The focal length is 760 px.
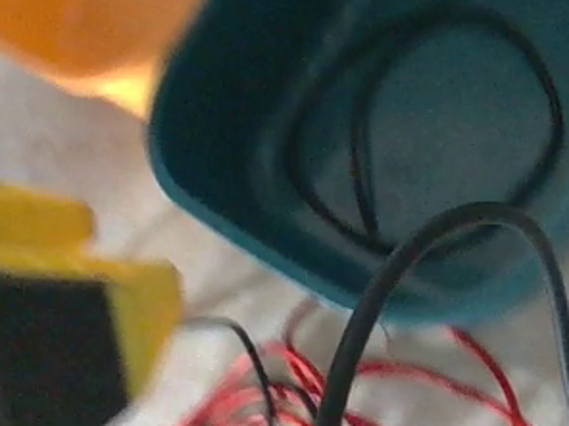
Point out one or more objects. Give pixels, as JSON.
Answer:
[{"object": "black strand", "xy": [483, 215]}]

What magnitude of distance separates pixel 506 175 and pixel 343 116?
0.077 metres

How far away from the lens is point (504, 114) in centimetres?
29.0

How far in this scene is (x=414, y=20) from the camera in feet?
1.055

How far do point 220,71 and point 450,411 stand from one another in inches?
6.27

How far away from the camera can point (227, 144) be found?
32.5 cm

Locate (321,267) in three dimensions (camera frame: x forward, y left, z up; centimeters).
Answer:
(29.0, -1.4, -2.1)

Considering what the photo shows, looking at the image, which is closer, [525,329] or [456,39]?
[525,329]

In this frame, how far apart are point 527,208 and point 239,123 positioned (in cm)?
12.6

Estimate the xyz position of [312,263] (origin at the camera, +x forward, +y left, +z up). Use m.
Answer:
(0.292, -0.011, -0.020)

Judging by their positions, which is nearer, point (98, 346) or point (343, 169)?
point (98, 346)

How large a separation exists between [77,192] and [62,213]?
0.114m

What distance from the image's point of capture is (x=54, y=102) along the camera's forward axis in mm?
415

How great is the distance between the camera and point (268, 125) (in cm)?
33.3

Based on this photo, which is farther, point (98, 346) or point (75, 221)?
point (75, 221)

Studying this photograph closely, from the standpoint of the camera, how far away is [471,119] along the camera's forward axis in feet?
0.968

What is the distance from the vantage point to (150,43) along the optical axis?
391mm

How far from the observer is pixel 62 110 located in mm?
409
